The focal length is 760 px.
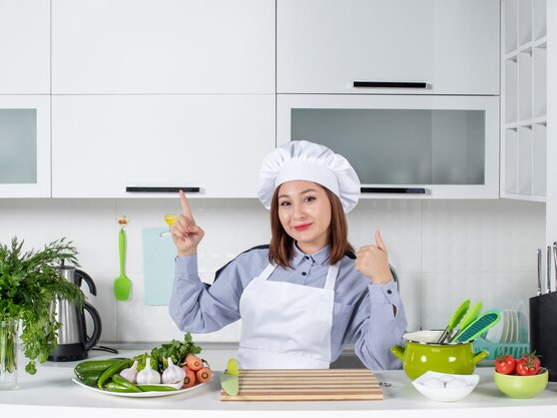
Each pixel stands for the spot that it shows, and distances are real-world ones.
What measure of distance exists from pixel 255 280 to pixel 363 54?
1002 mm

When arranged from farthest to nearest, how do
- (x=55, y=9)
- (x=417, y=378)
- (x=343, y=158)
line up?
1. (x=55, y=9)
2. (x=343, y=158)
3. (x=417, y=378)

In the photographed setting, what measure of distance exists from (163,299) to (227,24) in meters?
1.16

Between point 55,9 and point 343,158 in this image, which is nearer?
point 343,158

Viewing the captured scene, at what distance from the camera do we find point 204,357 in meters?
2.98

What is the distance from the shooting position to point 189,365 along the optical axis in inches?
65.3

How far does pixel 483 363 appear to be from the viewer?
9.41 ft

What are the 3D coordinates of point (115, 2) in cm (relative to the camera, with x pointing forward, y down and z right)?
(275, -74, -59)

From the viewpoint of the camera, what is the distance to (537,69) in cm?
255

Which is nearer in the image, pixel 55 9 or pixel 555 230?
pixel 555 230

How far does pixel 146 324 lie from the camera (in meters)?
3.18

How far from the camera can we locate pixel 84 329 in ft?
9.51

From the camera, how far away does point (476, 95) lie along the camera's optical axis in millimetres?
2821

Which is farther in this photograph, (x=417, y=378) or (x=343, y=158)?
(x=343, y=158)

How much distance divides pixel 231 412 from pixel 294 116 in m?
1.49

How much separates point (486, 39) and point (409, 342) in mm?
1491

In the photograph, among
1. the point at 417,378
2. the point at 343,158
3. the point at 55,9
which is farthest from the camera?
the point at 55,9

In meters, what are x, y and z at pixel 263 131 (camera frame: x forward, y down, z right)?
(2.76, -0.28, -0.05)

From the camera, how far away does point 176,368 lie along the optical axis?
1621mm

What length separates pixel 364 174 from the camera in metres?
2.84

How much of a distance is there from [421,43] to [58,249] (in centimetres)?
160

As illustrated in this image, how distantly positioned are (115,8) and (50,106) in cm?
42

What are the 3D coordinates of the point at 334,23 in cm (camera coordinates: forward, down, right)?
(276, -67, 20)
